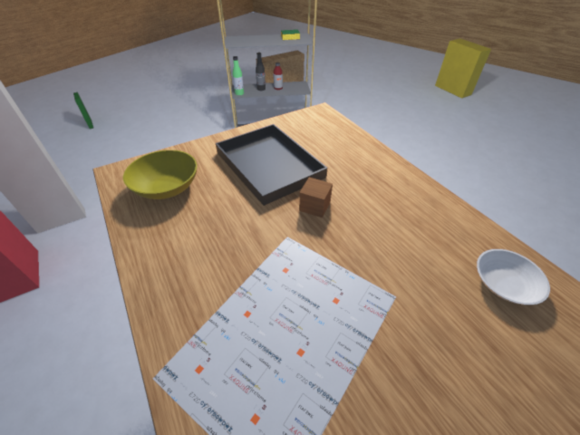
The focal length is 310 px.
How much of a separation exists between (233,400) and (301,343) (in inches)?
4.37

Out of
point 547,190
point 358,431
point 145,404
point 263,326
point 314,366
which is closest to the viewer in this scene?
point 358,431

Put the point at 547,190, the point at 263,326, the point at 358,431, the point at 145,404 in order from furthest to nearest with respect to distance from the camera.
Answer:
the point at 547,190 → the point at 145,404 → the point at 263,326 → the point at 358,431

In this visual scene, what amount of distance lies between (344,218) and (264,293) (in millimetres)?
219

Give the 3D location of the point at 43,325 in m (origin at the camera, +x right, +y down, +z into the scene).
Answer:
(-1.025, 0.451, 1.307)

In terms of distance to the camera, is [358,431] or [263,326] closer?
[358,431]

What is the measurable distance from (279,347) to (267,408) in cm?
7.5

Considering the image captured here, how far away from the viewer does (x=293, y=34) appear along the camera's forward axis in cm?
192.2

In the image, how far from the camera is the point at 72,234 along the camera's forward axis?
1.66 m

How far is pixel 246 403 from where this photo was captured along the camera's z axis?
387 millimetres

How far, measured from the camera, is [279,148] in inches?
30.27

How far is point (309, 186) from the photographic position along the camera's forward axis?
0.60 metres

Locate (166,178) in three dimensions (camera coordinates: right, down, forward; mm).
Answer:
(-270, -84, 685)

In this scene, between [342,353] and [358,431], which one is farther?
[342,353]

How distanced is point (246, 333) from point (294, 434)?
0.451 ft

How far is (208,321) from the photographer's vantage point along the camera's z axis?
46.1 cm

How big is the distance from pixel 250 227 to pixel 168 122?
86.72 inches

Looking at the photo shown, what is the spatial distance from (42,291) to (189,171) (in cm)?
124.6

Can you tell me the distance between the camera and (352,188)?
668mm

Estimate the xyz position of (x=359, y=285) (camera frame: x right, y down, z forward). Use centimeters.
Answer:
(11.1, 10.8, 50.4)

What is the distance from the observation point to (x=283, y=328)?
1.489 feet

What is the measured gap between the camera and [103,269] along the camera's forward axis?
1502mm
